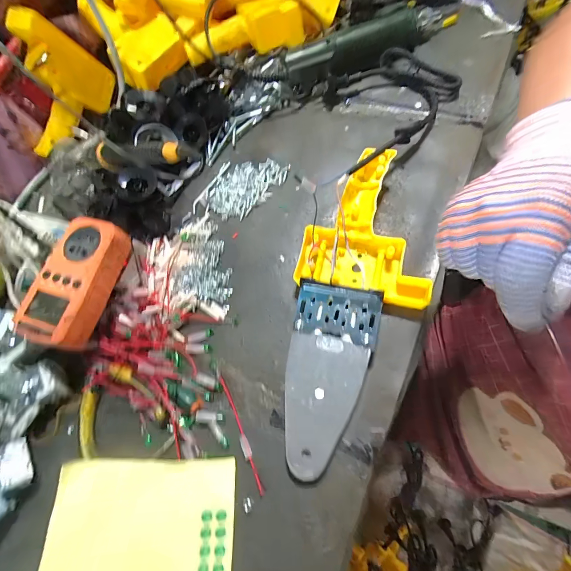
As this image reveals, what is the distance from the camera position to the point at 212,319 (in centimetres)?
32.4

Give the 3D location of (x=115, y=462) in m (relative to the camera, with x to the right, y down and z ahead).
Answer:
(-0.150, 0.156, 0.270)

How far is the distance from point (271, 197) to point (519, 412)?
0.34 metres

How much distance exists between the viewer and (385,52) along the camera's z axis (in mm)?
403

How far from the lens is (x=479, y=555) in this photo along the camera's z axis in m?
0.75

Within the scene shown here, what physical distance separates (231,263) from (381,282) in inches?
6.47

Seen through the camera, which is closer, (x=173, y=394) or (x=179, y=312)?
(x=173, y=394)

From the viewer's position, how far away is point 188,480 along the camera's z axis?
0.26 metres

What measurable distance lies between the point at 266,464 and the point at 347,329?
0.455ft

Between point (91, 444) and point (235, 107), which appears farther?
point (235, 107)

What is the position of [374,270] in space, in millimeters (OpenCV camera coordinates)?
(91, -15, 313)

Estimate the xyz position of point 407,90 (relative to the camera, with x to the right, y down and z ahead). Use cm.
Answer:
(15.6, -24.9, 39.1)

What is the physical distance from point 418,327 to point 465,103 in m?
0.29

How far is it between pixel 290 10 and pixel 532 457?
0.59 metres

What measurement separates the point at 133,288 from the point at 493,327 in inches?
15.06

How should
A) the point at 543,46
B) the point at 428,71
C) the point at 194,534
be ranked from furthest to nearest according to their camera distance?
the point at 428,71 → the point at 543,46 → the point at 194,534

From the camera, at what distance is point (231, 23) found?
0.44 m

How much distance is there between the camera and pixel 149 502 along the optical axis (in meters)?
0.26

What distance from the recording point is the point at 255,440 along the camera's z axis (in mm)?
276

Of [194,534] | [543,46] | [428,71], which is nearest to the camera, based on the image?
[194,534]

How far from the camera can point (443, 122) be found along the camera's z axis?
370 millimetres

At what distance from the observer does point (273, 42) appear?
0.46 m
